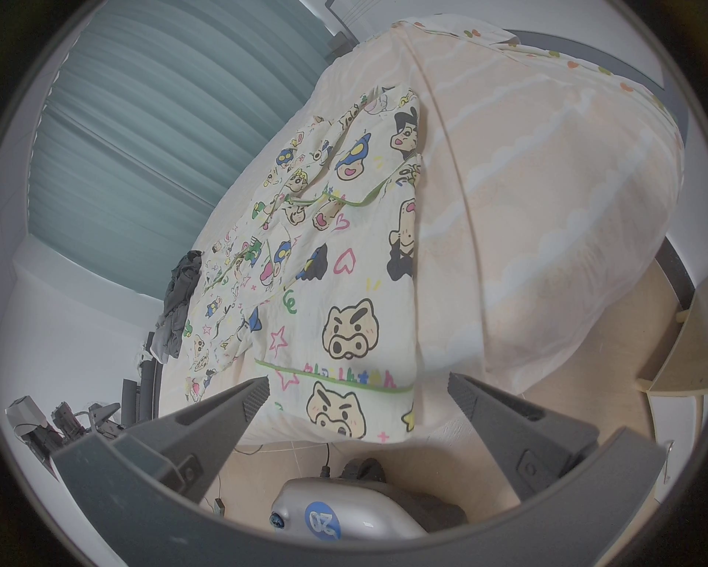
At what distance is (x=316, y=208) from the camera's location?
0.202m

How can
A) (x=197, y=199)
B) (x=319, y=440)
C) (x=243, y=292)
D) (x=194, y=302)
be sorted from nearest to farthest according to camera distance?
(x=319, y=440) → (x=243, y=292) → (x=194, y=302) → (x=197, y=199)

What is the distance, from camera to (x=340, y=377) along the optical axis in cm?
12.0

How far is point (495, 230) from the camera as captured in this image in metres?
0.105

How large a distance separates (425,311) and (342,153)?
0.790ft

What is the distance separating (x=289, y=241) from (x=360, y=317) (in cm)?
15.4

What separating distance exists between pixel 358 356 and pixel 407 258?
7.2 centimetres

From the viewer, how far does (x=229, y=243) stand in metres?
0.432

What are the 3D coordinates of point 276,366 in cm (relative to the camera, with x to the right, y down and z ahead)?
(-6.7, 7.2, 15.2)

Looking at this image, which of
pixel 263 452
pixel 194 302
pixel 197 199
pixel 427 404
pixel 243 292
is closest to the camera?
pixel 427 404

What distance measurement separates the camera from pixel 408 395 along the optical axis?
9.7 centimetres

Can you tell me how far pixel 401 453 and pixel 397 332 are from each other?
1.798 ft

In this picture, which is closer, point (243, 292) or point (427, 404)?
point (427, 404)

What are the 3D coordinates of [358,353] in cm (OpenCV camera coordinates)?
(0.3, 4.4, 11.7)

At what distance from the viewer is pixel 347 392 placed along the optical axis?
0.385 feet

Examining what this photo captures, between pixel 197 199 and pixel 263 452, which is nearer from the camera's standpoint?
pixel 263 452

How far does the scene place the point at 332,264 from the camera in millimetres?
157

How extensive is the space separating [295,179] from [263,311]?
201 mm

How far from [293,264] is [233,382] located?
0.546 ft

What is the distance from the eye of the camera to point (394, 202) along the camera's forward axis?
0.137 meters

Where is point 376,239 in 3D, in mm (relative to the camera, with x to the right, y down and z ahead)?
(17, -34, 142)

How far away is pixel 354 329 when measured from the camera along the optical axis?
4.83 inches

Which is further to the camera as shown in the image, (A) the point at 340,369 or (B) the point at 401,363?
(A) the point at 340,369
